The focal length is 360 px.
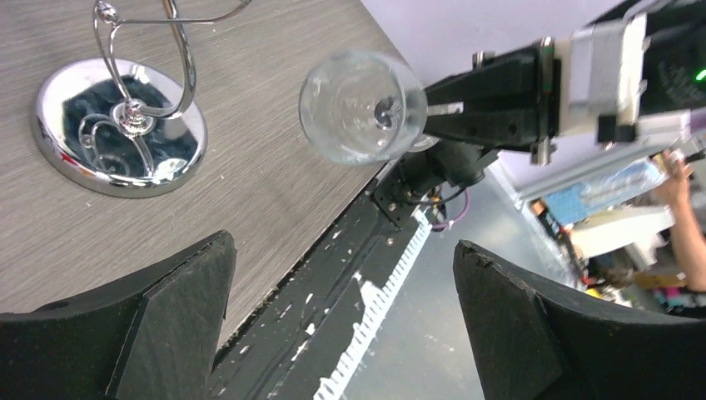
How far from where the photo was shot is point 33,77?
32.4 centimetres

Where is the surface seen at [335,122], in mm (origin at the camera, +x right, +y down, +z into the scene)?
(-8, -36, 164)

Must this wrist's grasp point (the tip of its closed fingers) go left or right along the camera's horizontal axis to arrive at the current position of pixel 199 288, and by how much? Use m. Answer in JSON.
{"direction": "left", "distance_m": 0.045}

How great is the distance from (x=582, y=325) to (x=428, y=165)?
48.1 centimetres

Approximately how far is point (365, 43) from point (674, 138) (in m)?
0.59

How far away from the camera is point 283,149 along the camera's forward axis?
47.1 cm

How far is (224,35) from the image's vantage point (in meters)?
0.48

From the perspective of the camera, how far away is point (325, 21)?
0.63 meters

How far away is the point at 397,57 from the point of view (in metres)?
0.74

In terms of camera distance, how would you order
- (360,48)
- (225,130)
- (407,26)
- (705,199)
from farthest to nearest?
(705,199) > (407,26) > (360,48) > (225,130)

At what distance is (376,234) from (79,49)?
0.40 meters

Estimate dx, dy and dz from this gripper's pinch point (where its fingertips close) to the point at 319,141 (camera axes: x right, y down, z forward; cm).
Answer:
(-1.2, -4.6, 1.7)

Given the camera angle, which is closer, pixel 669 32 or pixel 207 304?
pixel 207 304

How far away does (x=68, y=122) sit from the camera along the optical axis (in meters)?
0.31

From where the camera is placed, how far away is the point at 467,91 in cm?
25.4

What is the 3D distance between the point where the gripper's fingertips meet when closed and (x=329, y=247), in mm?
313

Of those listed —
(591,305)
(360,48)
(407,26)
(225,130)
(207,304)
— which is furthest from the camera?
(407,26)

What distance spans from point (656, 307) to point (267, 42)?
15.312 ft

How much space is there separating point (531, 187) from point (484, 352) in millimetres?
810

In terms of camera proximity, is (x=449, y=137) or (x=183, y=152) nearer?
(x=449, y=137)

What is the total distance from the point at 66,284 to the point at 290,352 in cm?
20.9

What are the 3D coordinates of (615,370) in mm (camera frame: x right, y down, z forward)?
(44, 29, 60)

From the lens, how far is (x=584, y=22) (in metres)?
0.61

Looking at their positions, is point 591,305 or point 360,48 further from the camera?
point 360,48

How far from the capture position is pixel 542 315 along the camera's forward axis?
8.2cm

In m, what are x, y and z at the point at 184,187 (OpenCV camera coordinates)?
(-0.175, -0.014, 0.373)

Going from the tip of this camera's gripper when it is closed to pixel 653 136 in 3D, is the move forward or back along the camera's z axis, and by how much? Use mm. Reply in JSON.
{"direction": "forward", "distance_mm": 29}
